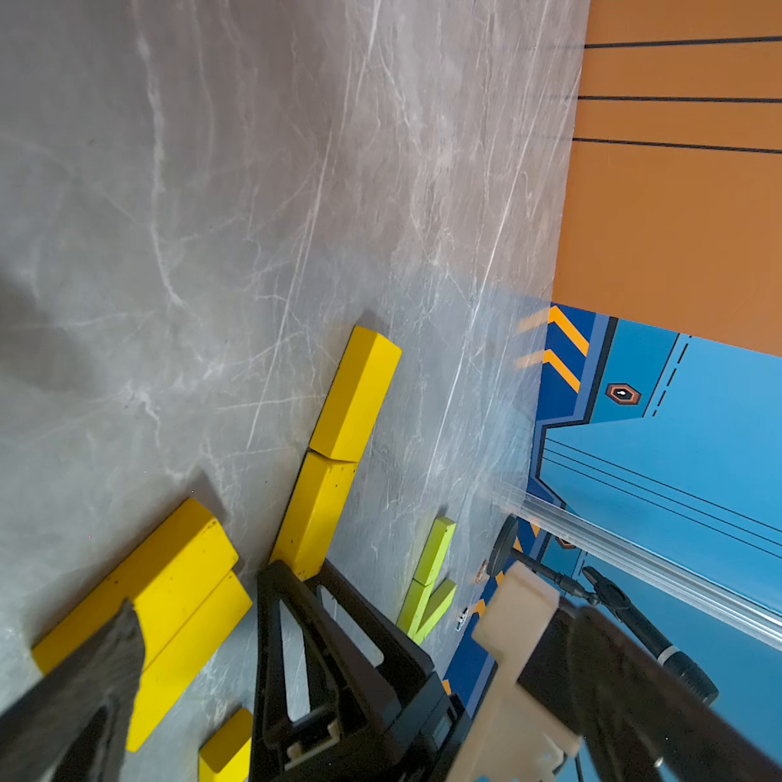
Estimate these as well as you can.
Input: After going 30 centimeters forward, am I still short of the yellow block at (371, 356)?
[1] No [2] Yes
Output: [1] No
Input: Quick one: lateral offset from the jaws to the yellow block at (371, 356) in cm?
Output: 0.6 centimeters to the right
